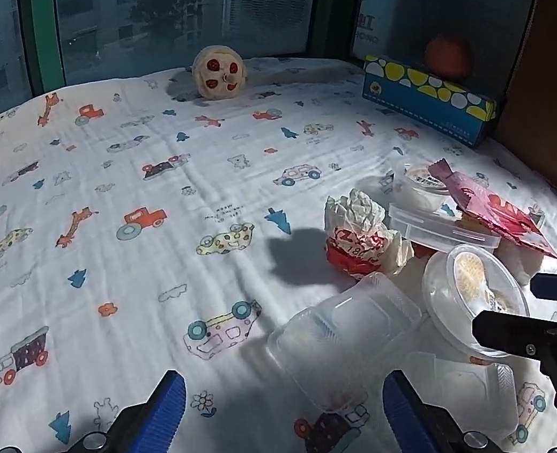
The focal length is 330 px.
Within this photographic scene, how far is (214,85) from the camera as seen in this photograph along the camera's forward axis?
453 millimetres

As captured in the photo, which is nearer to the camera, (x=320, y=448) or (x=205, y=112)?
(x=320, y=448)

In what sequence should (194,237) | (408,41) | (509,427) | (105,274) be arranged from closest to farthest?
1. (509,427)
2. (105,274)
3. (194,237)
4. (408,41)

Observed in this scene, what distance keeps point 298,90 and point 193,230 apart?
39.0cm

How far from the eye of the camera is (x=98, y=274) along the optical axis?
216mm

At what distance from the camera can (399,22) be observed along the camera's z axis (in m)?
0.81

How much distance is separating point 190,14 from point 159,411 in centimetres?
62.3

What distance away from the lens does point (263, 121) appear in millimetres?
423

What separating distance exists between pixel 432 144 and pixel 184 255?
37.2 cm

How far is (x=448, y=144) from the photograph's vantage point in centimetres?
43.8

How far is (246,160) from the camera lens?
34.1 centimetres

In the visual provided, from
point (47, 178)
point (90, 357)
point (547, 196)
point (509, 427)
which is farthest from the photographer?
point (547, 196)

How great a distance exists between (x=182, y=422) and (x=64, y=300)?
0.13 m

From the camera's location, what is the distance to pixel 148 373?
0.16 m

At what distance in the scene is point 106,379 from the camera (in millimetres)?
156

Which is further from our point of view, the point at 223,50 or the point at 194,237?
the point at 223,50

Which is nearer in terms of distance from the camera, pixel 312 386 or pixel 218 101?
pixel 312 386

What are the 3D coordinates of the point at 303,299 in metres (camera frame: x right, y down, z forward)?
(0.016, 0.047, 0.211)

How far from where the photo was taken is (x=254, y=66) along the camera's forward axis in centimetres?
58.4

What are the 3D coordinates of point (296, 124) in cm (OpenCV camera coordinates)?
(2.3, -13.6, 42.4)

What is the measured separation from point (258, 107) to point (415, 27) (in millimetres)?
717

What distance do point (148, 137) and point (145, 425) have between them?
1.217 ft

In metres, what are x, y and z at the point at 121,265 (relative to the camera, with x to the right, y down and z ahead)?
(-0.115, 0.025, 0.223)
